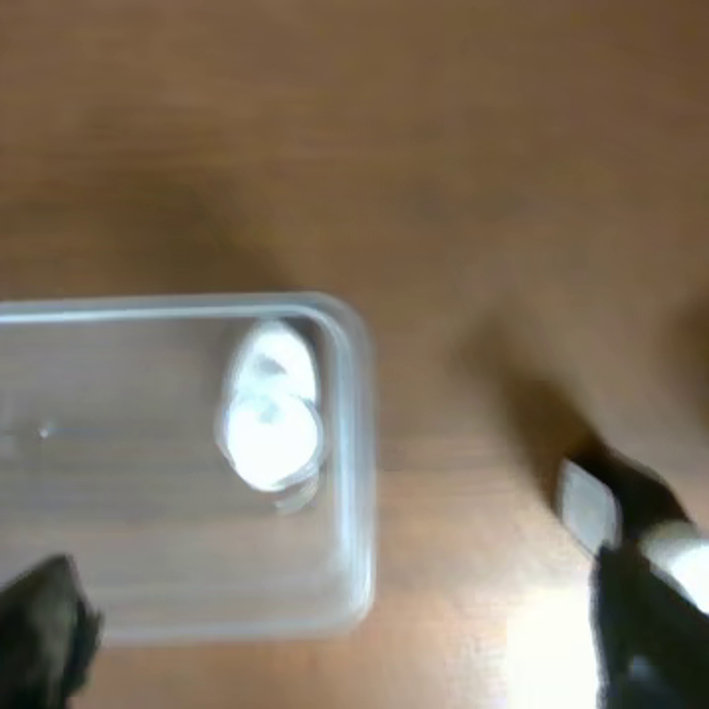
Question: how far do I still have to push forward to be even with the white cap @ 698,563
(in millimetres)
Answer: Approx. 115mm.

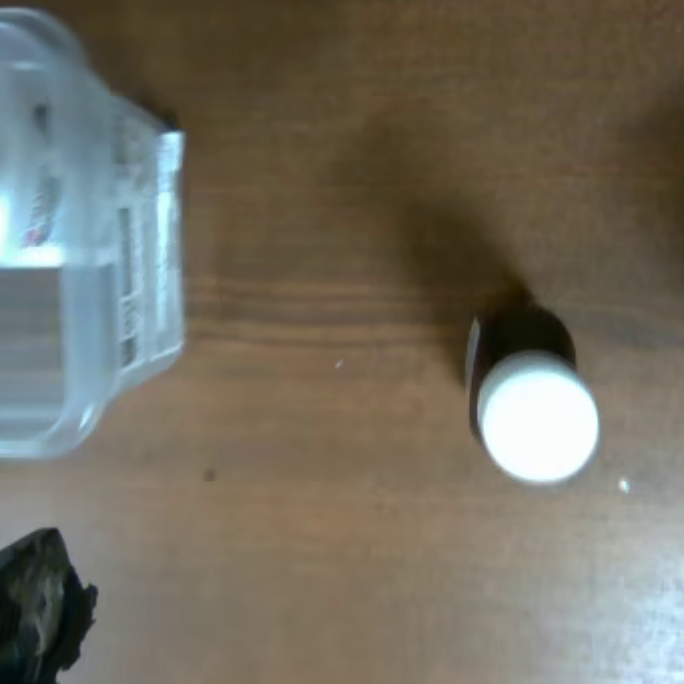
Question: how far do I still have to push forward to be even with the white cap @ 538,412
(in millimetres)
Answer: Approx. 69mm.

